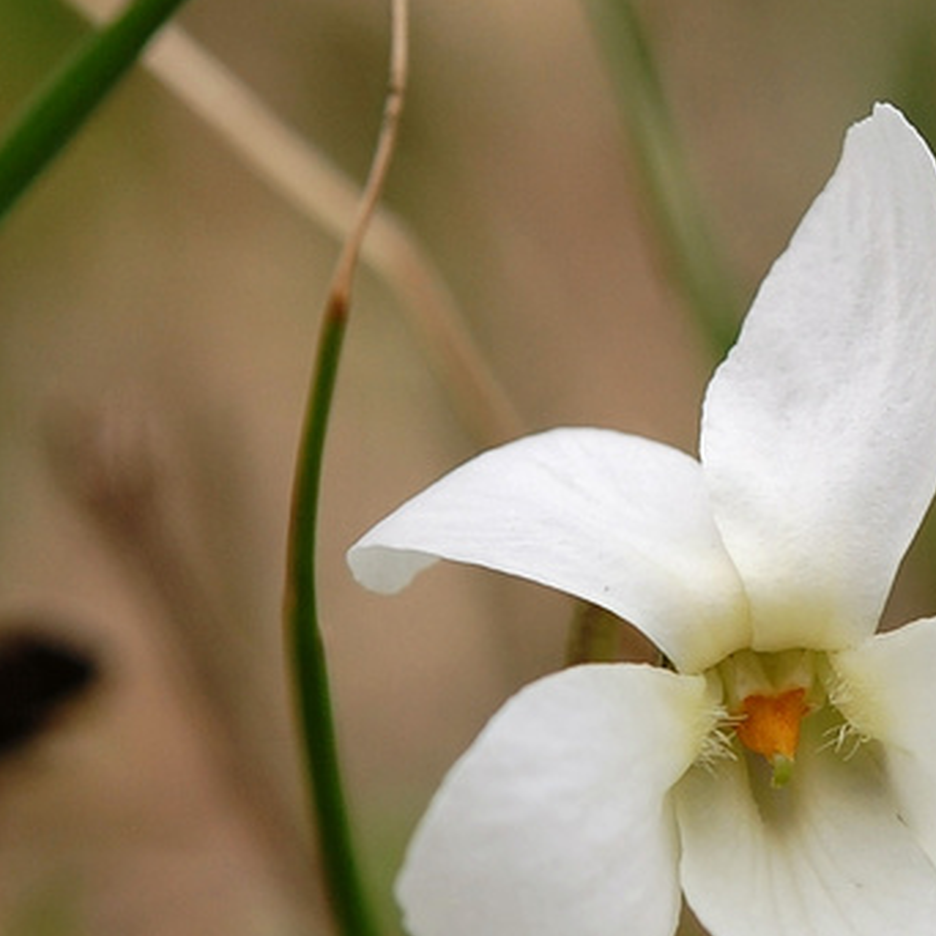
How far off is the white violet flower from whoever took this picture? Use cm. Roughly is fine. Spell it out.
nine centimetres
